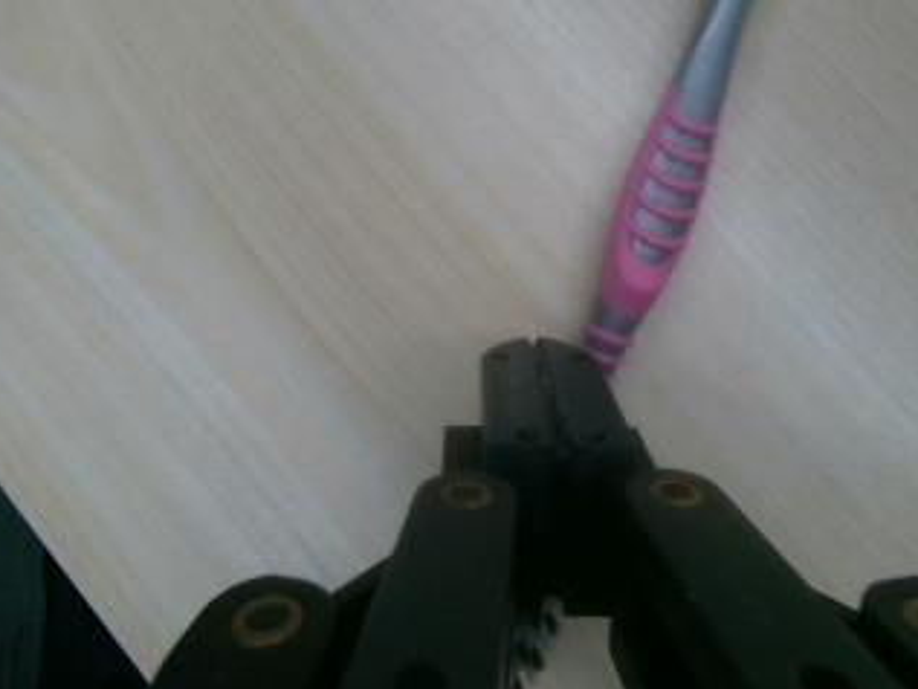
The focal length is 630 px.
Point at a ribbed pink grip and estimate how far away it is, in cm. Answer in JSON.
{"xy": [655, 233], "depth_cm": 11.2}
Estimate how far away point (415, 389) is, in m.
0.122
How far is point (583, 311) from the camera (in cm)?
11.8
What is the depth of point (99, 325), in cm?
13.0
